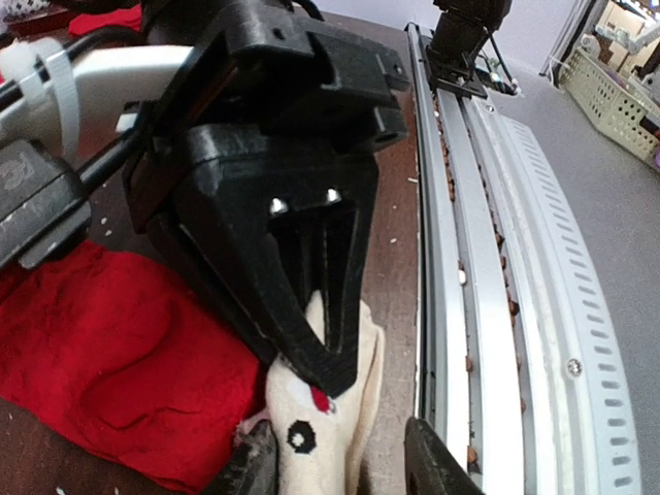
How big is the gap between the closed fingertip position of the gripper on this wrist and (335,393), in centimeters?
1.4

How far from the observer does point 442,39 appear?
1.145 ft

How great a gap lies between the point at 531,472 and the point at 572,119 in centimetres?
49.1

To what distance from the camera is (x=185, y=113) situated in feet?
0.256

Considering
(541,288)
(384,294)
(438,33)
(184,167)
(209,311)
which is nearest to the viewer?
(184,167)

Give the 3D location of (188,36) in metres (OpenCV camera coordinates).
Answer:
(-0.044, -0.065, 0.081)

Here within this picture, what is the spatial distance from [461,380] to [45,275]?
18.7 centimetres

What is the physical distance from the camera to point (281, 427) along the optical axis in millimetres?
87

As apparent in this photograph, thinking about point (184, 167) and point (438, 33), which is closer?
point (184, 167)

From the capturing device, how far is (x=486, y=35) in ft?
1.076

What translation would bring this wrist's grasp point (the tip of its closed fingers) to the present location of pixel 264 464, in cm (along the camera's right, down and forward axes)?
(-2.0, 0.0, -1.8)

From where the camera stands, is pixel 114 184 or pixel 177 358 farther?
pixel 114 184

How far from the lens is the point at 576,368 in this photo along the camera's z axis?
14.5 centimetres

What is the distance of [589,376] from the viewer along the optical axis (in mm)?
146

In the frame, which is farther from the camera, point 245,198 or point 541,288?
point 541,288

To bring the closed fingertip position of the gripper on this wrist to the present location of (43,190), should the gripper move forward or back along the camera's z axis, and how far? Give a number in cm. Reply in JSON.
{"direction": "back", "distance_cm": 4.2}

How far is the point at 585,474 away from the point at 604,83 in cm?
55.4

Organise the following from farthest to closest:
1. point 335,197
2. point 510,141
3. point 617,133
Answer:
point 617,133 > point 510,141 > point 335,197

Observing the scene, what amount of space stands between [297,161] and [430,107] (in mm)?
255

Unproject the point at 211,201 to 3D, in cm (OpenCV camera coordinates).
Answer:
(-2.8, -1.2, 7.3)

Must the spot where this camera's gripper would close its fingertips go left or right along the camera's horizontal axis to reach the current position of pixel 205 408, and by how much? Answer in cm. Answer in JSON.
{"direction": "left", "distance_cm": 4.5}

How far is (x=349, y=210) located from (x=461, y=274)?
3.75 inches

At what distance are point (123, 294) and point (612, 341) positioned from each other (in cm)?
25.7

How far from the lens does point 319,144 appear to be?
0.095 meters

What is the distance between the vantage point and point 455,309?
0.162 meters

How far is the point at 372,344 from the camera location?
0.130m

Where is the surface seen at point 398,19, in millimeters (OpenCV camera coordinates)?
(108, -435, 526)
